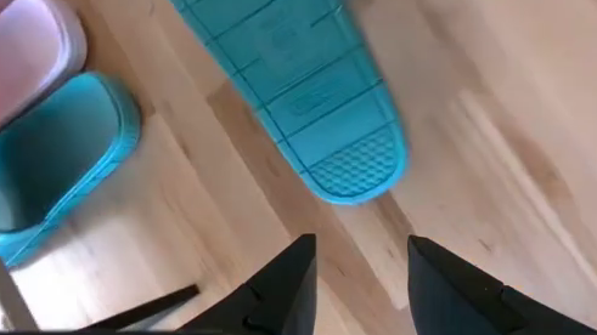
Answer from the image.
The along-axis distance from the fingertips to the pale pink rubber slide at <20, 56> works out to 10.4 in.
The TCP must translate sideways to align with the pale pink rubber slide at <20, 56>, by 11.3 in to the left.
In image space, the end effector points at the pale pink rubber slide at <20, 56> after moving up.
